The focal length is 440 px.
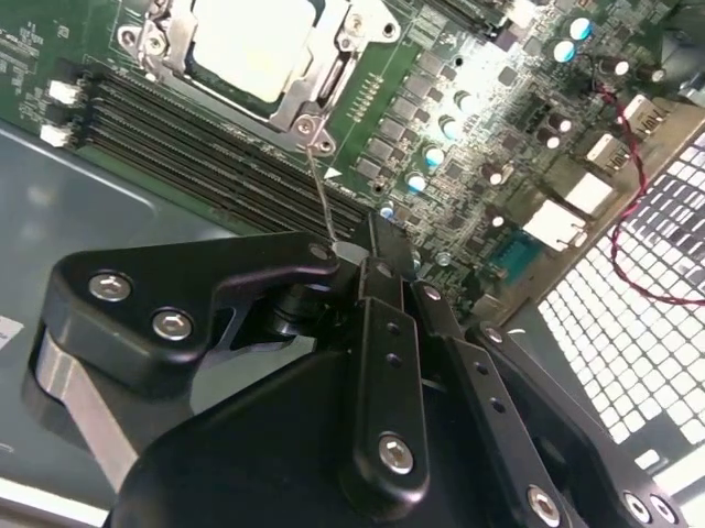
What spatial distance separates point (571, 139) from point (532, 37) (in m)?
0.049

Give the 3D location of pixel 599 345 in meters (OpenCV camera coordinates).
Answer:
(0.093, 0.031, 0.161)

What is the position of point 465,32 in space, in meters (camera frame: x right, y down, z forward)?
(0.048, -0.096, 0.182)

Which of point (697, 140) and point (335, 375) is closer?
point (335, 375)

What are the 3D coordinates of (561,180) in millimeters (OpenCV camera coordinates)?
(95, -36, 195)

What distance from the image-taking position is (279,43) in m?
0.178

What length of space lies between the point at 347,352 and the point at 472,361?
0.027m

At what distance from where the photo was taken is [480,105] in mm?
195

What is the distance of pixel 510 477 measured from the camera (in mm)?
66

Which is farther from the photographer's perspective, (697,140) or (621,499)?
(697,140)

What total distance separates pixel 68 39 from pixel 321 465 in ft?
0.697

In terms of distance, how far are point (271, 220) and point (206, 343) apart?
159 millimetres

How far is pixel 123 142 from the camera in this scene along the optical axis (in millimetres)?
207

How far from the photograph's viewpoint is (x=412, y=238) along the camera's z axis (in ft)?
0.753

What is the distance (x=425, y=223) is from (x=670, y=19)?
13.2 cm

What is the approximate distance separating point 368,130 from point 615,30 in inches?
4.35

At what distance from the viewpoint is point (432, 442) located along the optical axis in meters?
0.077

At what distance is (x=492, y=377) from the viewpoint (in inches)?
3.59

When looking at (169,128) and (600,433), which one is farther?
(169,128)

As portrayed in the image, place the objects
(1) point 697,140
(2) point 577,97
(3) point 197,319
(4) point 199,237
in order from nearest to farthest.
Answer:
1. (3) point 197,319
2. (1) point 697,140
3. (2) point 577,97
4. (4) point 199,237

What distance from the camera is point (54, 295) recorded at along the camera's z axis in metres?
0.067

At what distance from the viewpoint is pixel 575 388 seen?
6.41 inches

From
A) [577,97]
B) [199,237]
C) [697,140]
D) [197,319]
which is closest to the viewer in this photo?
[197,319]
